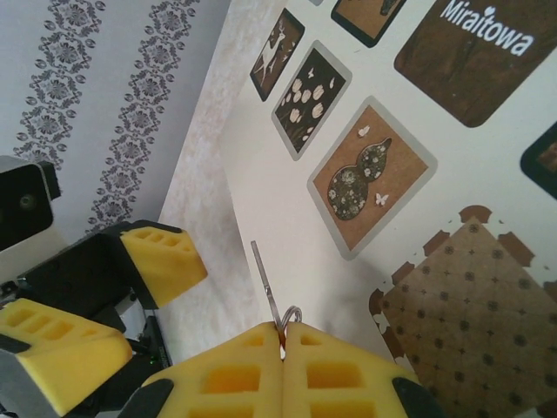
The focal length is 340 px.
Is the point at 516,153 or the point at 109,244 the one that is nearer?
the point at 516,153

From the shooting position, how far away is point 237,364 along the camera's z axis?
0.070 metres

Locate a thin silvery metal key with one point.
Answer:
(264,275)

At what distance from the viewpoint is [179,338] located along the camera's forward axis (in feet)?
1.355

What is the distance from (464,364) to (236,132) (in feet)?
0.516

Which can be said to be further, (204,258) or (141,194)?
(141,194)

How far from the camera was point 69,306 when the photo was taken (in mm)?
207

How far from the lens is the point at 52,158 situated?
58.0 centimetres

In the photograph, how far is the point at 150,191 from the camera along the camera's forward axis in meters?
0.671

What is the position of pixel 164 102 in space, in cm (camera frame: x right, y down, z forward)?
(-21.2, -20.4, 63.2)

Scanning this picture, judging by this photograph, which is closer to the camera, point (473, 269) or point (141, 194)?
point (473, 269)

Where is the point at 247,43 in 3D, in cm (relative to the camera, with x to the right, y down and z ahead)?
(-4.1, -22.3, 45.1)

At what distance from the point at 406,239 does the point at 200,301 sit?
1.112 feet

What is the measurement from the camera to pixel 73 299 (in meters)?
0.209

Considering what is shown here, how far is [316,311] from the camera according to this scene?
10.8 cm

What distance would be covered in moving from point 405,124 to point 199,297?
1.136 ft

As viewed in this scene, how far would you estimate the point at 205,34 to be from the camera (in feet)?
2.053
